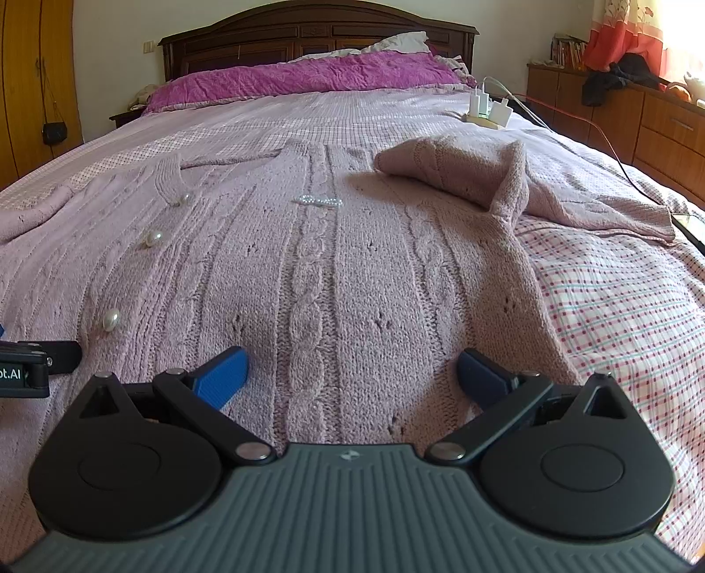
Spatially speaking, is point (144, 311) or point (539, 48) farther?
point (539, 48)

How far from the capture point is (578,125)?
1.492 m

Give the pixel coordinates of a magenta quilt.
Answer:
(308,79)

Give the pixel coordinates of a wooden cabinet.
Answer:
(651, 128)

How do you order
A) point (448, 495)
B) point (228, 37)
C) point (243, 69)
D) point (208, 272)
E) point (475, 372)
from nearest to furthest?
point (448, 495) → point (475, 372) → point (208, 272) → point (243, 69) → point (228, 37)

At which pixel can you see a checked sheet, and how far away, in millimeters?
(617, 318), 136 millimeters

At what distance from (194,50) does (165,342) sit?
7.846 ft

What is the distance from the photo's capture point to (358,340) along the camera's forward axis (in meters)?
0.144

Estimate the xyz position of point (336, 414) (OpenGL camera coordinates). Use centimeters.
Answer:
(-0.7, -5.3, -11.8)

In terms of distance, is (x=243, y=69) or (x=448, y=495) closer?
(x=448, y=495)

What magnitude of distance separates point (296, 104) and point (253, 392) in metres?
1.028

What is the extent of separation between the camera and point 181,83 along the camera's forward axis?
4.310 feet

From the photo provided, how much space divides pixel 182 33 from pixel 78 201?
87.34 inches

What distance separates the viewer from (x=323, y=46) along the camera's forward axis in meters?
1.742

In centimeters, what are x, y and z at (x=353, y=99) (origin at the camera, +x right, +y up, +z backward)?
(-0.3, 62.2, -104.5)

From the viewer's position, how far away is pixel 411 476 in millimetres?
50

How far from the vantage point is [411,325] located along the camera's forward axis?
14.9cm

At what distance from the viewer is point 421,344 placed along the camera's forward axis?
0.141 metres

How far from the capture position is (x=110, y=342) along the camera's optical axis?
134 millimetres

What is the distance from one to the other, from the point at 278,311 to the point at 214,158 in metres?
0.306
